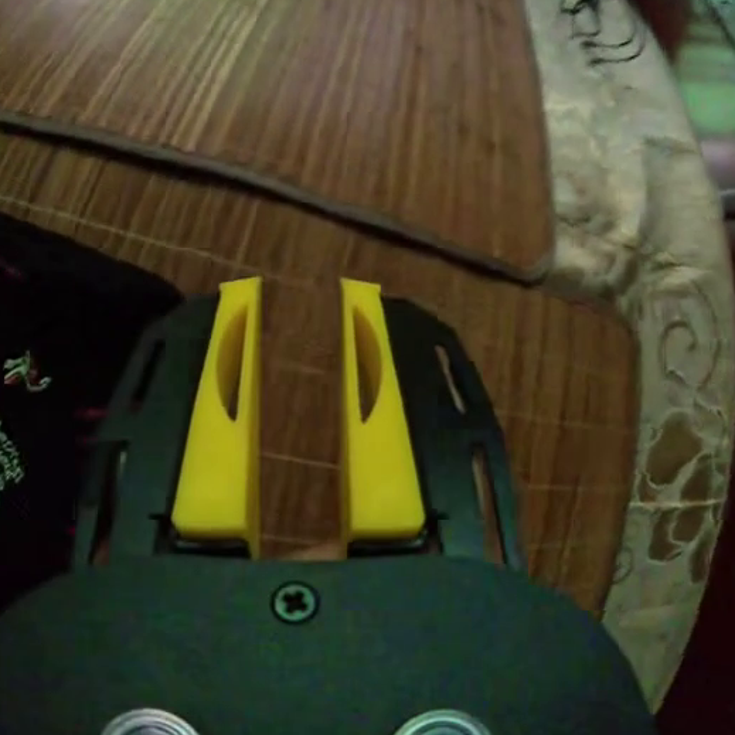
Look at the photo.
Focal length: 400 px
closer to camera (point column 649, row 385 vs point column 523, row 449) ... point column 523, row 449
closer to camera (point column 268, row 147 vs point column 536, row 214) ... point column 268, row 147
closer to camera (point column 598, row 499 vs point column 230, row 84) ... point column 230, row 84
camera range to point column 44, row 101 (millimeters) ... 263
